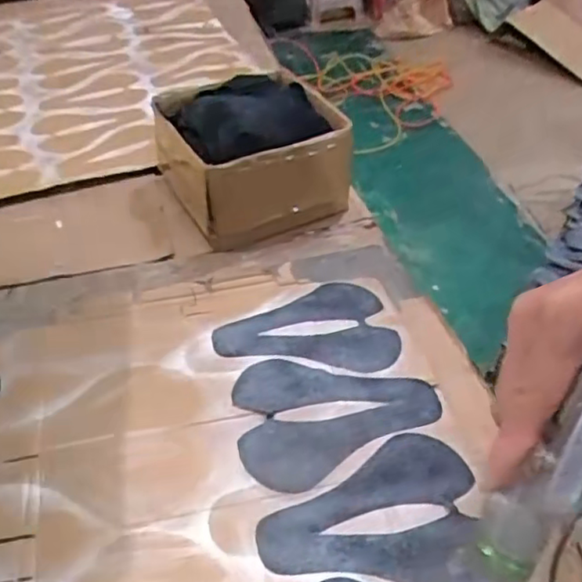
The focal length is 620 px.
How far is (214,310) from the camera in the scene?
0.900 m

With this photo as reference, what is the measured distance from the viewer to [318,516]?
629mm

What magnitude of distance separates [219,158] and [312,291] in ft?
0.843

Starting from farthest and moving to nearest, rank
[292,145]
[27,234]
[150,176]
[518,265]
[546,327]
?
[518,265] > [150,176] > [27,234] > [292,145] > [546,327]

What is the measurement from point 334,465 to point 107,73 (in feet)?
4.504

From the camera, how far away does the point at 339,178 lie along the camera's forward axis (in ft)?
3.612

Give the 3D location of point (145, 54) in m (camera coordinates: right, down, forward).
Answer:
(-0.395, -0.637, 1.707)

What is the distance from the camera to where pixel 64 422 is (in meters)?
0.720

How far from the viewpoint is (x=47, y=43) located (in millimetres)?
1784

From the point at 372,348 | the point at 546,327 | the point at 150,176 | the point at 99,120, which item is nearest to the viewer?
the point at 546,327

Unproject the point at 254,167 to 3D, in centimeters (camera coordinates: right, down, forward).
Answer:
(-5.8, -19.6, 99.8)

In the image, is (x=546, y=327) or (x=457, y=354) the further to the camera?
(x=457, y=354)

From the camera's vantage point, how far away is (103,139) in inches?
55.26

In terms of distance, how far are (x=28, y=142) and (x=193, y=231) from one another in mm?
520

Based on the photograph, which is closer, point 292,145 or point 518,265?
point 292,145

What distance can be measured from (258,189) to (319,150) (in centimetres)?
11.9

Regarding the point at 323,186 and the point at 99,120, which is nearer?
the point at 323,186

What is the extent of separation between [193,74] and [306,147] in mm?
719

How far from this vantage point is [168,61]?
5.564ft

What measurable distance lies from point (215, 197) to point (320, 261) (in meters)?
0.201

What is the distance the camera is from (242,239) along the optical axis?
3.530ft

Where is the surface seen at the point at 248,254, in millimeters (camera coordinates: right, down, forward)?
(-72, -61, 1049)

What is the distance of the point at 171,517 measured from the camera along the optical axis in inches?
24.89
